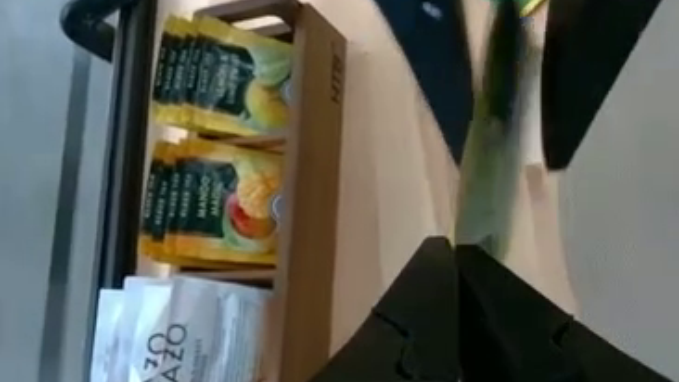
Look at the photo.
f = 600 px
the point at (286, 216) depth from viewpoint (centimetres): 32.3
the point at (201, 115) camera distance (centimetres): 34.0
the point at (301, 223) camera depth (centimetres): 32.9
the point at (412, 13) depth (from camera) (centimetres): 9.4
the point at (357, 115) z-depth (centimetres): 37.3
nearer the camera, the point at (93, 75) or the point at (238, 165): point at (238, 165)
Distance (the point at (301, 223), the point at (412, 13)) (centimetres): 24.1
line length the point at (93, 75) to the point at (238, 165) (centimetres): 175.1
